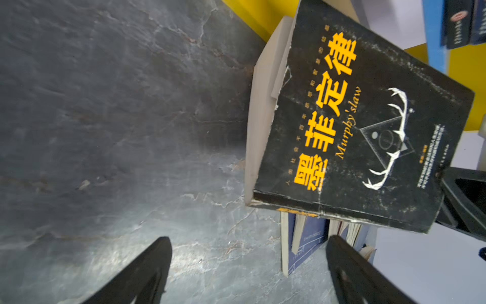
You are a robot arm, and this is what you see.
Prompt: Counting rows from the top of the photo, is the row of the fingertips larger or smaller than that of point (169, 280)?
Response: smaller

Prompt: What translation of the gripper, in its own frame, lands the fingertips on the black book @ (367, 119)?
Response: 4.1 in right; 1.7 in up; 3.0 in forward

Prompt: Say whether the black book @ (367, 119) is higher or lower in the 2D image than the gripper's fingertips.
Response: higher

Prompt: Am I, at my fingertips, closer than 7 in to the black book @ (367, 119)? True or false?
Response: true

